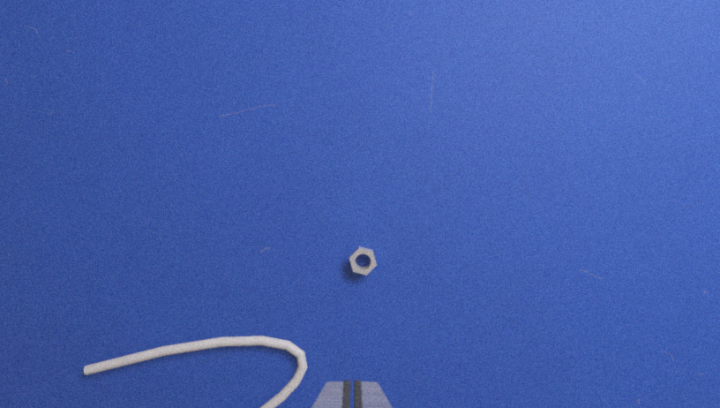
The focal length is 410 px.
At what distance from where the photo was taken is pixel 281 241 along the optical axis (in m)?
0.278

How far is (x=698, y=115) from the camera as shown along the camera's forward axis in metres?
0.276

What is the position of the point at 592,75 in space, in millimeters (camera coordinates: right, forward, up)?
(154, 274, 85)

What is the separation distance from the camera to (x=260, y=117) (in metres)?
0.274

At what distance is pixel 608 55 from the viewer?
273mm

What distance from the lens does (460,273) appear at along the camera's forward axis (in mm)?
280

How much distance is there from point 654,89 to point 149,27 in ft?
1.100

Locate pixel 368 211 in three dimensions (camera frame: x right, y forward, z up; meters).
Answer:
(0.006, 0.278, -0.005)

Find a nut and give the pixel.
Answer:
[366, 268]

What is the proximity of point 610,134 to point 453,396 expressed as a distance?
0.206 m

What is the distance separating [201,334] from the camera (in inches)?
11.07

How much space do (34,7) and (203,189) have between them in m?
0.161

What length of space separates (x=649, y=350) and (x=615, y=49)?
204 mm

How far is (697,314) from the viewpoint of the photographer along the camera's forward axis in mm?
282

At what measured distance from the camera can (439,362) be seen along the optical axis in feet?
0.928
